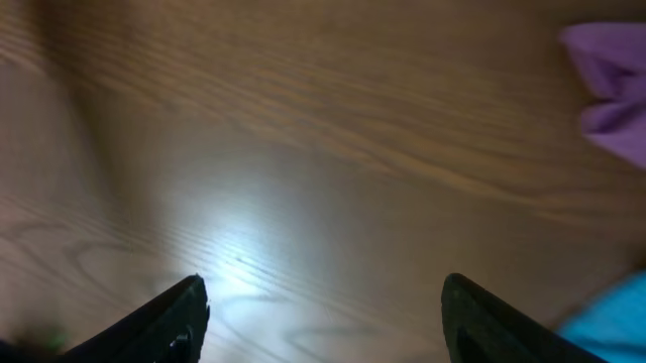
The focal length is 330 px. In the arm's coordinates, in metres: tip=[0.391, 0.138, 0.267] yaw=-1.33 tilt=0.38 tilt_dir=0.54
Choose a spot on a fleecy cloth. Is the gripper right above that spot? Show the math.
Fleecy cloth: pixel (607, 44)
Where the gripper would land: (350, 196)
Gap right in the image ≈ 0.235 m
Gap up in the image ≈ 0.148 m
Image right, in the arm's axes = (cos(yaw), sin(yaw)) = (cos(-1.33), sin(-1.33)) = (0.238, -0.971)
Image up, in the arm's axes = (-sin(yaw), cos(yaw)) = (0.971, 0.238)
Move = gap right * image right + gap up * image up = 0.235 * (0.238, -0.971) + 0.148 * (0.971, 0.238) = (0.200, -0.193) m
Goal = tip + move = (0.391, 0.138) + (0.200, -0.193) = (0.591, -0.055) m
Length of the move = sqrt(0.200^2 + (-0.193)^2) = 0.278 m
Lined up (within 0.02 m)? 0.278 >= 0.02, so no
